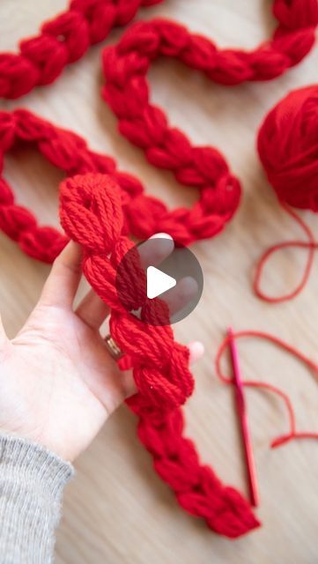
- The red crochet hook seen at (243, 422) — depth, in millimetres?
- about 680 millimetres
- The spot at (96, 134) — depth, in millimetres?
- about 705 millimetres
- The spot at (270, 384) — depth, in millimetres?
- about 686 millimetres
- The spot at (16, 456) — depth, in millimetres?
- about 562 millimetres
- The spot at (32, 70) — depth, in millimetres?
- about 685 millimetres
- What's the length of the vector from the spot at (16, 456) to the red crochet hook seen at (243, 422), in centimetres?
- about 20.2 centimetres
